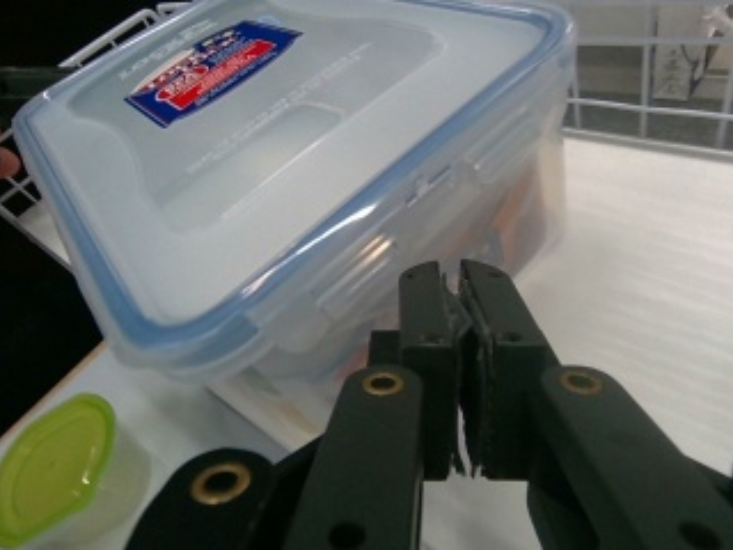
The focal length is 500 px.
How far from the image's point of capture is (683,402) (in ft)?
0.948

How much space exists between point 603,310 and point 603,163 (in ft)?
0.526

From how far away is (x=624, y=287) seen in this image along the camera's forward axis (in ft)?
1.159

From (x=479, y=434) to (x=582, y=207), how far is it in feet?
1.246

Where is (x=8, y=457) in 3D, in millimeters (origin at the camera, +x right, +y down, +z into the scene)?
(-270, 138, 396)

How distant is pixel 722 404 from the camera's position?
28.2 cm

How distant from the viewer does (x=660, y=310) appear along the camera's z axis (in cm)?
33.2

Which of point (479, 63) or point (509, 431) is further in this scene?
point (479, 63)

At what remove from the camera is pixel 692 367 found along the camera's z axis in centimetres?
30.1

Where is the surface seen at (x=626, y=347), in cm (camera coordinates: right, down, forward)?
(17.7, 4.9, 32.3)

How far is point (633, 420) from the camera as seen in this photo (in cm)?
6.2

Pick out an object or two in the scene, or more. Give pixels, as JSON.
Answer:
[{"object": "container", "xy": [301, 186]}]

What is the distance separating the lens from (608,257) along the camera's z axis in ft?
1.225

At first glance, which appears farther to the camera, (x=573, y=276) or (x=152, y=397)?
(x=152, y=397)

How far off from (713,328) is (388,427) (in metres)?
0.337

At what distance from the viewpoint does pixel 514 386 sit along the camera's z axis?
0.254 feet

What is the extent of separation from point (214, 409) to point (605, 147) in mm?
422

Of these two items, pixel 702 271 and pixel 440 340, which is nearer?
pixel 440 340
